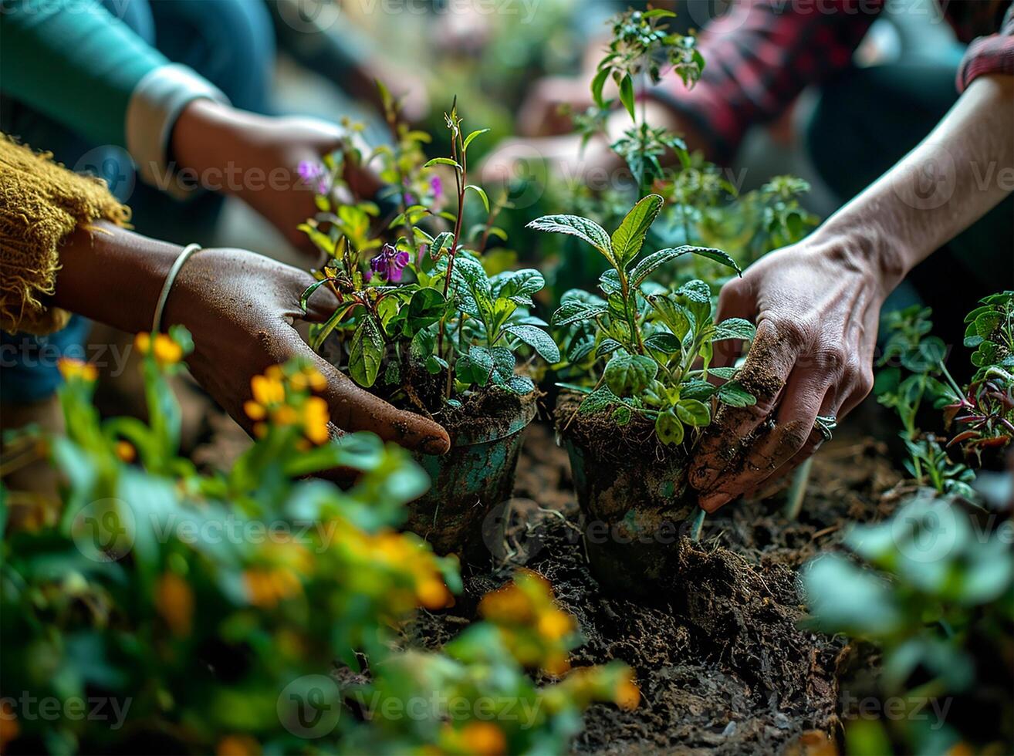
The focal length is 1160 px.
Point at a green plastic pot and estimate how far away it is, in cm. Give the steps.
Location: (633, 514)
Edges: (580, 419), (655, 599)
Span in pixels = √((655 - 580)² + (599 - 419)²) = 195 px
Real span ≈ 10.9 cm
Distance = focal length · real span / span in pixels = 1160 · 10.9 / 195 = 64.8 cm
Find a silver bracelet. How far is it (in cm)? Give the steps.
Location: (170, 285)
Edges: (151, 332), (189, 244)
Span in pixels = √((189 - 151)² + (332 - 244)²) = 96 px
Real span ≈ 5.5 cm
Distance = focal length · real span / span in pixels = 1160 · 5.5 / 96 = 66.5 cm
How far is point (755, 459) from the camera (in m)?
0.626
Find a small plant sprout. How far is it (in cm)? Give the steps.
Location: (430, 293)
Edges: (390, 107), (454, 403)
Span in pixels = √((454 - 390)² + (403 - 107)²) = 303 px
Real span ≈ 16.4 cm
Distance = focal length · real span / span in pixels = 1160 · 16.4 / 303 = 62.8 cm
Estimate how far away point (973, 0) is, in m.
0.820
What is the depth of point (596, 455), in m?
0.634
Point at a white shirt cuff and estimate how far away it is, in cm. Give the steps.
Location: (161, 119)
Edges: (145, 183), (177, 63)
Span in pixels = √((177 - 145)² + (183 - 63)²) = 124 px
Real span ≈ 9.0 cm
Distance = focal length · real span / span in pixels = 1160 · 9.0 / 124 = 84.2 cm
